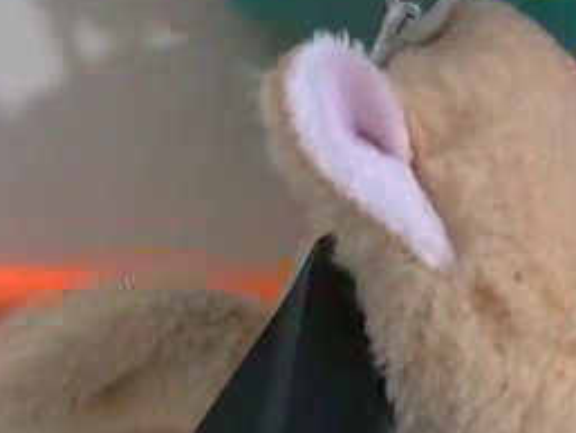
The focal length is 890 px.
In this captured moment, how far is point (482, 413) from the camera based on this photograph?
0.205ft

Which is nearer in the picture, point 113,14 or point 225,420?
point 225,420

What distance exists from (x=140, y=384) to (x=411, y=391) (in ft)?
0.126

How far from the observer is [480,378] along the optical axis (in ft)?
0.208

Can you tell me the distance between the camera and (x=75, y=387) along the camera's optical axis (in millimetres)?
95

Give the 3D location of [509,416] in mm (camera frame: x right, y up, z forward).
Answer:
(16, -14, 62)

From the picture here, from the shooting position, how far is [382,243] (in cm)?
6.8

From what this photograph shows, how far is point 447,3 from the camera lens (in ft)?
0.295

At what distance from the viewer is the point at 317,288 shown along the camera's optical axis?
73 millimetres

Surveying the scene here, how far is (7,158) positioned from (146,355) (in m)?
0.058

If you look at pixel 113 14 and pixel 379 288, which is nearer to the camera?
pixel 379 288

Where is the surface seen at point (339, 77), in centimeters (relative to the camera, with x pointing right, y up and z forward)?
(0.4, 1.1, 6.9)

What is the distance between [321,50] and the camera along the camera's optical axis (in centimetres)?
7.0

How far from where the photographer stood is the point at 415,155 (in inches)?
2.80

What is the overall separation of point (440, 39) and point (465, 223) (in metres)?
0.027

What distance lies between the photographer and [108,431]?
0.097 meters

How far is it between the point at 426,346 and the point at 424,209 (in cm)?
1.0

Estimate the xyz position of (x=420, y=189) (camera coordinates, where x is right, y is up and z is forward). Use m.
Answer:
(0.010, 0.002, 0.069)

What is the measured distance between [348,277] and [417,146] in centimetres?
1.2
